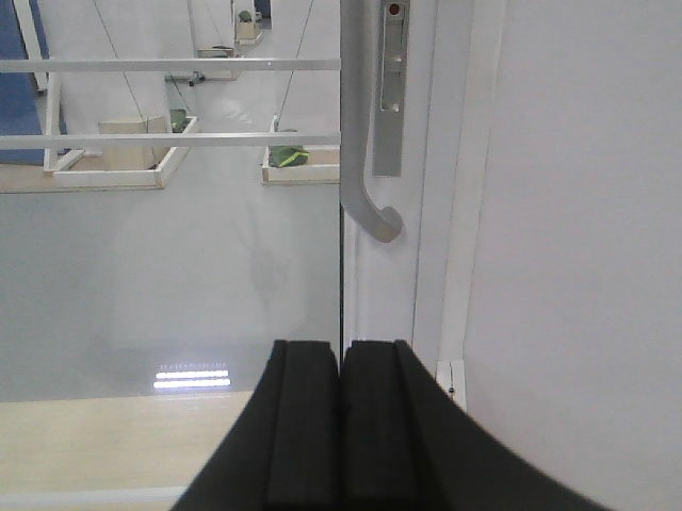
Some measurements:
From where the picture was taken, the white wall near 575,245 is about 22.1 inches away.
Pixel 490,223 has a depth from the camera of 21.2 inches.
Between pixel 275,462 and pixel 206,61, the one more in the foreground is pixel 275,462.
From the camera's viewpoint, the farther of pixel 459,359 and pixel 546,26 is pixel 459,359.
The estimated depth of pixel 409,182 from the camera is 19.7 inches.
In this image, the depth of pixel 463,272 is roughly 22.0 inches.
